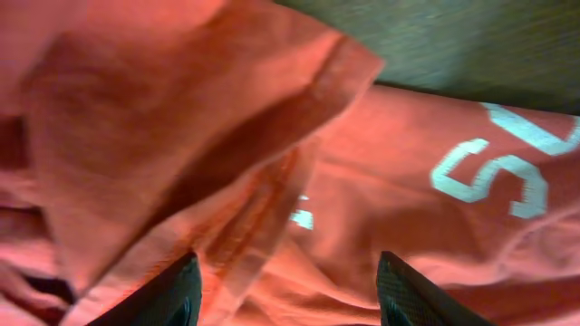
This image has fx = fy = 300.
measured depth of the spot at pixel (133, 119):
4.3 inches
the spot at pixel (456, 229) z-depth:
5.5 inches
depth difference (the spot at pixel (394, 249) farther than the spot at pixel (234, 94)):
1.2 inches
